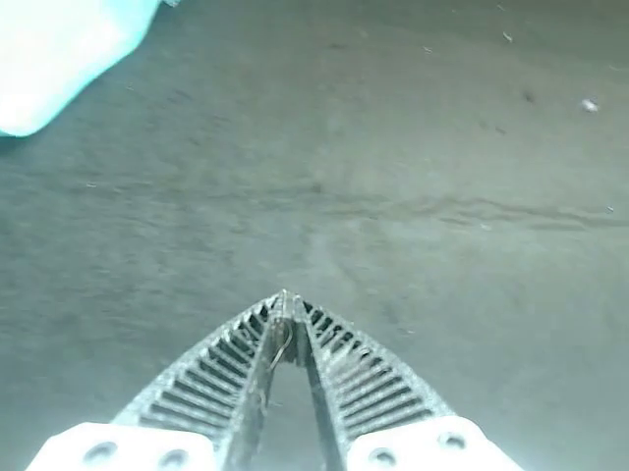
I want to know how far point <367, 394> is from the camera. Report lengths in centimeters.

9 centimeters

Does the camera see point <68, 337> at a greater distance than point <257, 350>? True or false?

true

Estimate, in the real 3D scene, the distance from point <360, 371> to point <68, 337>. Report lengths in centimeters.

12 centimeters

How far off is point <193, 358> from point <367, 394>? Report lengths in centimeters.

4 centimeters

Looking at this photo, what's the depth of point <193, 358>? Report lengths in centimeters.

10 centimeters

Range to point <509, 284>? Report lengths in centimeters.

21 centimeters

